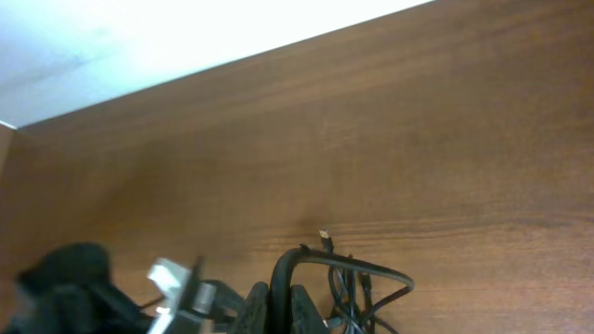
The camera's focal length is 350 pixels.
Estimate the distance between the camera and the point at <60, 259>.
Its depth is about 29.2 cm.
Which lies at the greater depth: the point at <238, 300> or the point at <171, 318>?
The point at <238, 300> is the more distant one.
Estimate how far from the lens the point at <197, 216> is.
Estimated at 64.1 cm.
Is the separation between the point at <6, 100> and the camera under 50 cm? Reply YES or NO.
NO
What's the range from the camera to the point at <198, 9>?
I'd estimate 63.1 cm.
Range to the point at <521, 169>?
That's 48.8 cm.
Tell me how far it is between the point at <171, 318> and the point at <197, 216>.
38.0 cm
